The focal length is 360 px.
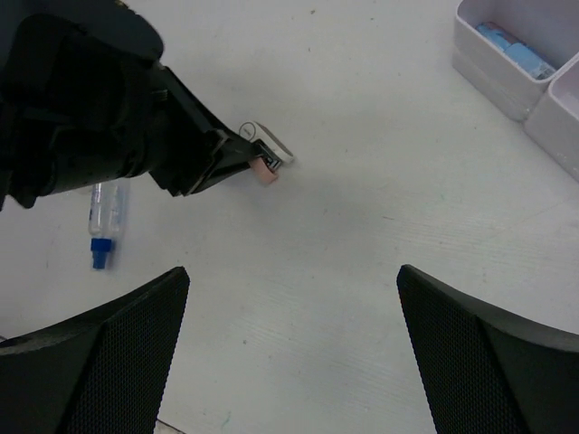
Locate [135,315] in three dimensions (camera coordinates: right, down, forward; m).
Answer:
(-0.046, 0.026, 0.100)

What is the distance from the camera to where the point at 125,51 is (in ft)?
0.570

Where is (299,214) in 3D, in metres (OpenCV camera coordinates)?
(0.003, -0.008, 0.373)

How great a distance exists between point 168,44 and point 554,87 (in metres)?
0.441

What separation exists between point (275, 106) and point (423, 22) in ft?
0.574

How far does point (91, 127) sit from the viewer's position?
195 millimetres

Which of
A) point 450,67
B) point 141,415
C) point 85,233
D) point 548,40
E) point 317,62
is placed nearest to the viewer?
point 141,415

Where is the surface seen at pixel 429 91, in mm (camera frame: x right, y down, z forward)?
(130, -128, 346)

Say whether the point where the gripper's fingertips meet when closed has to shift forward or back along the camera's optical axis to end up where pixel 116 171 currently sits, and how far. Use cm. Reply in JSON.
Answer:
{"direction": "forward", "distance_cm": 8.9}

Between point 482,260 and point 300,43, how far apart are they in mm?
300

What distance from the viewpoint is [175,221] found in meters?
0.425

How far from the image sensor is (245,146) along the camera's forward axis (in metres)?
0.350

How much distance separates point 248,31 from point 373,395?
0.426 meters

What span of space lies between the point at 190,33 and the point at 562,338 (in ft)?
1.679

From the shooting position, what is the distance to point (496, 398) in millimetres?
77

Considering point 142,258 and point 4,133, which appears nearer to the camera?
point 4,133

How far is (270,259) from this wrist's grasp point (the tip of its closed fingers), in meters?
0.230

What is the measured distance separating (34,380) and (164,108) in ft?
0.783

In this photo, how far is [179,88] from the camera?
282 millimetres

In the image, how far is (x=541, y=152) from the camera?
0.306 meters

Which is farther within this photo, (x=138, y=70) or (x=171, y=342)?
(x=138, y=70)

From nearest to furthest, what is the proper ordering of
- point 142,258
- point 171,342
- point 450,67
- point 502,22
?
point 171,342, point 502,22, point 450,67, point 142,258

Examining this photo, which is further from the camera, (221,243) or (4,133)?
(221,243)

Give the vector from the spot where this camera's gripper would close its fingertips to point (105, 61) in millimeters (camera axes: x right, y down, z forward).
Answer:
(-93, -98, 24)

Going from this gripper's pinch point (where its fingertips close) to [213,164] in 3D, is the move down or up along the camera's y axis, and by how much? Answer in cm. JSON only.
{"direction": "up", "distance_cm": 6.6}

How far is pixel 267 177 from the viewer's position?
0.380 meters

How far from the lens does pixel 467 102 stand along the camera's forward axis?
0.332m
